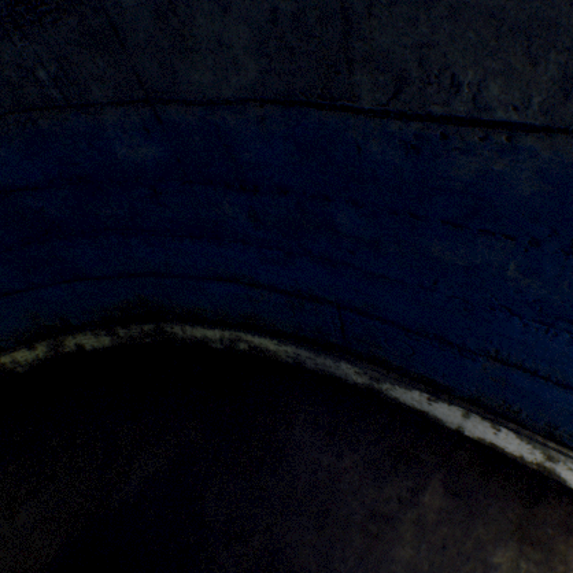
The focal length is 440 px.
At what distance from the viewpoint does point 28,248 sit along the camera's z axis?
2358 millimetres

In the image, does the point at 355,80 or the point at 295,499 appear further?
the point at 295,499

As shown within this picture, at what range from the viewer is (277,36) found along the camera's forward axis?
116 centimetres

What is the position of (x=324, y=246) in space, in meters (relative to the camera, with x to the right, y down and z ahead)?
(0.14, -0.15, 1.73)

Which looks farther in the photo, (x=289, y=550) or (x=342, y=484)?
(x=342, y=484)

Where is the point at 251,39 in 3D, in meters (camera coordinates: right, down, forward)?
(-0.10, -0.65, 1.20)

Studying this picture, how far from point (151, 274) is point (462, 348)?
1.64m

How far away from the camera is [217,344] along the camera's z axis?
2731 mm

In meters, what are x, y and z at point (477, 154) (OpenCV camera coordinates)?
(0.46, -0.32, 1.11)

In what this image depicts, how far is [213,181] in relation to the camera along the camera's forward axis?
67.5 inches

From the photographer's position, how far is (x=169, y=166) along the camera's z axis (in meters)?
1.75

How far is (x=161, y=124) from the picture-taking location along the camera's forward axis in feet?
5.21

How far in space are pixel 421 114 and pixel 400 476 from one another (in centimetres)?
165

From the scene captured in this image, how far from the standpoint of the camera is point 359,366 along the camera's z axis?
7.68 ft

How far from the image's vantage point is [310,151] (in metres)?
1.40

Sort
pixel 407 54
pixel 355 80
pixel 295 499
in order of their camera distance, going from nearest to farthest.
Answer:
pixel 407 54 < pixel 355 80 < pixel 295 499

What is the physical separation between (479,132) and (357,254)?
2.19 ft

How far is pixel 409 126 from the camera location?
1.16 m

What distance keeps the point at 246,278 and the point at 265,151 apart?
83cm

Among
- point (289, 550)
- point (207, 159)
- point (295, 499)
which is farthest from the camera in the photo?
point (295, 499)

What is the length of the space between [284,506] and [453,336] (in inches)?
45.6

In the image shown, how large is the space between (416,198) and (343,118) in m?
0.31
